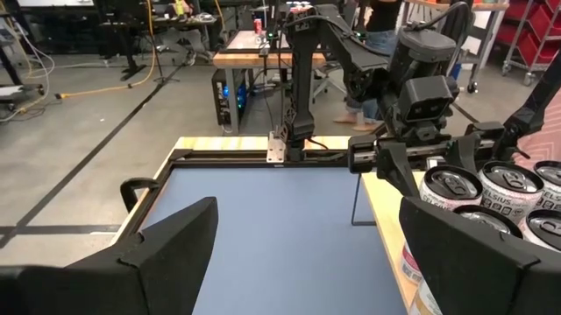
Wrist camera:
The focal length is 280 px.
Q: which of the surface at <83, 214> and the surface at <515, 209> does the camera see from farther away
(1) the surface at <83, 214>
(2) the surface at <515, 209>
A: (1)
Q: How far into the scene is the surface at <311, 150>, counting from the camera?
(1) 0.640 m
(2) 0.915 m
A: (2)
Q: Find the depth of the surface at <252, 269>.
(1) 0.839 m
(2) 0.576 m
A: (2)
